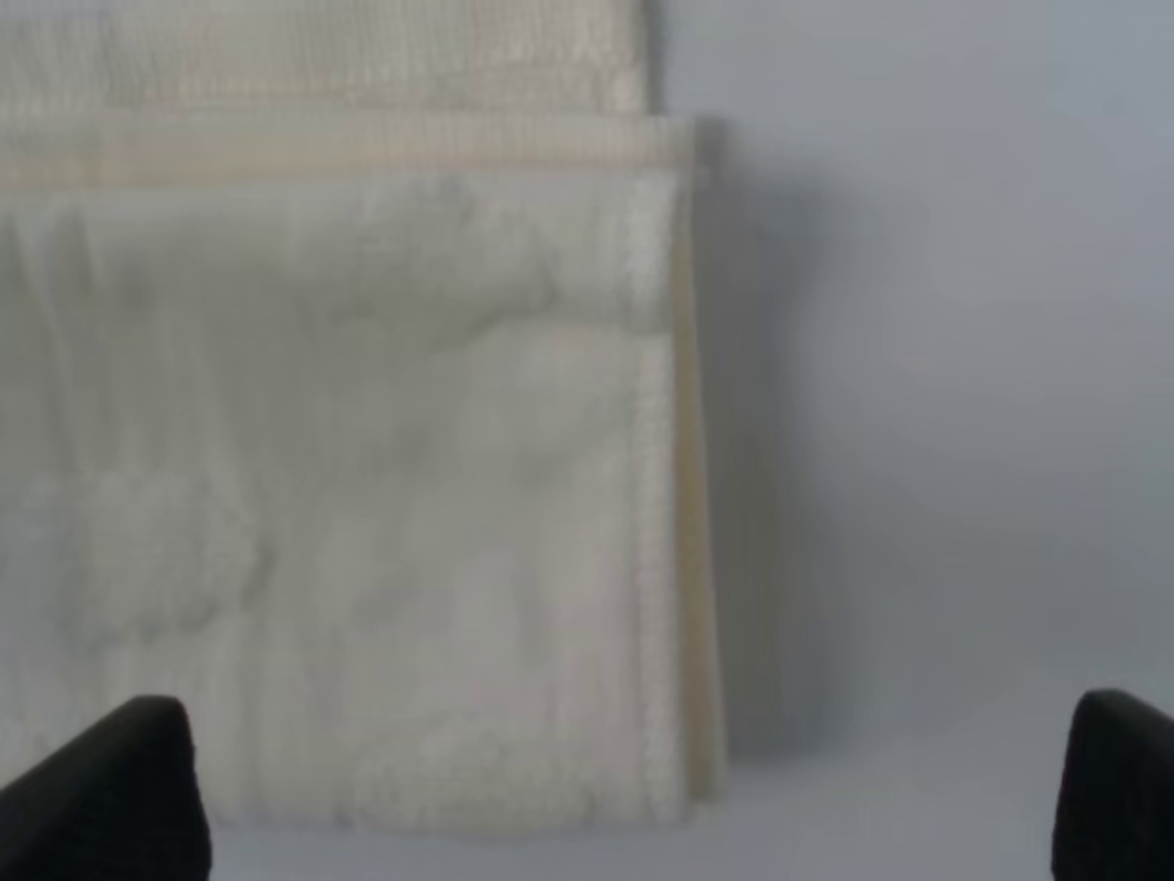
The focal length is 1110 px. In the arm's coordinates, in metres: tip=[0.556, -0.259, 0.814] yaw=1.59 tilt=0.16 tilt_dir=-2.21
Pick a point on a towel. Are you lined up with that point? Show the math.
Towel: pixel (353, 485)
Where the gripper would land: (645, 496)
Gap right in the picture ≈ -0.052 m
Gap up in the picture ≈ -0.002 m
Picture right, in the arm's axes = (cos(yaw), sin(yaw)) = (cos(1.59), sin(1.59)) = (-0.019, 1.000)
Picture up, in the arm's axes = (-sin(yaw), cos(yaw)) = (-1.000, -0.019)
Move = gap right * picture right + gap up * picture up = -0.052 * (-0.019, 1.000) + (-0.002) * (-1.000, -0.019) = (0.003, -0.052) m
Goal = tip + move = (0.556, -0.259) + (0.003, -0.052) = (0.559, -0.311) m
Length of the move = sqrt(0.003^2 + (-0.052)^2) = 0.052 m
Lined up (within 0.02 m)? 0.052 >= 0.02, so no
